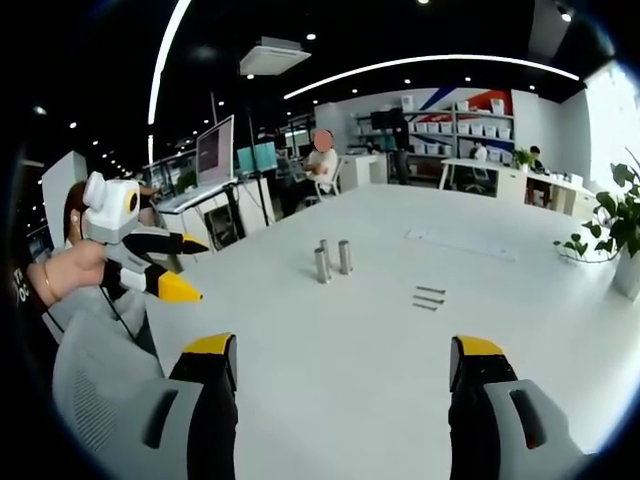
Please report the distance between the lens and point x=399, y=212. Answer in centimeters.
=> Maybe 69.4 cm.
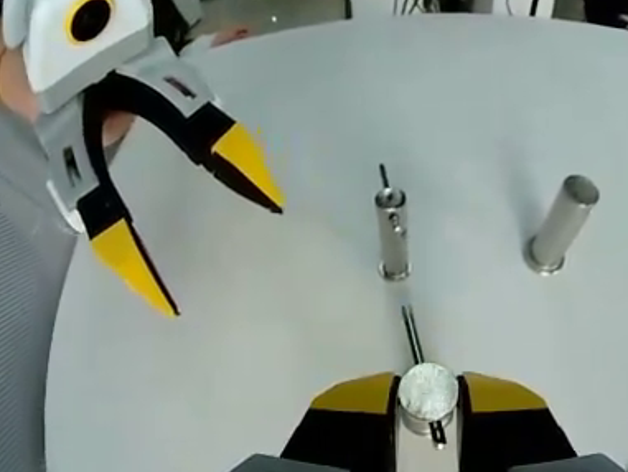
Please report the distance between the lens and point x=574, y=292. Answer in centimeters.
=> Maybe 15.8 cm.
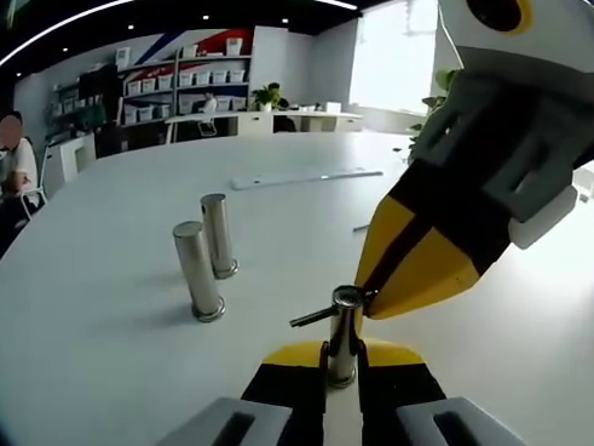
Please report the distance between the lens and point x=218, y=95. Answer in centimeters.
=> Maybe 441.0 cm.
